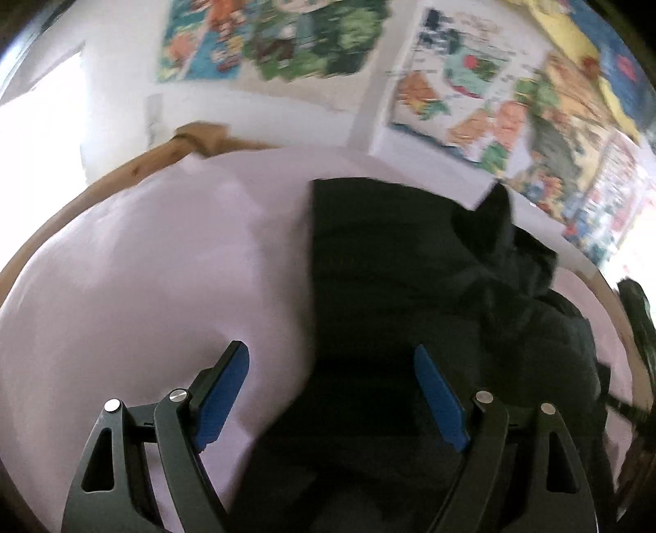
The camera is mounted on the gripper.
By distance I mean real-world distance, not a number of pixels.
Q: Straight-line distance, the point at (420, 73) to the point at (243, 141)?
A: ~0.389 m.
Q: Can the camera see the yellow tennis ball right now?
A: No.
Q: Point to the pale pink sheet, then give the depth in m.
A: (164, 266), 0.134 m
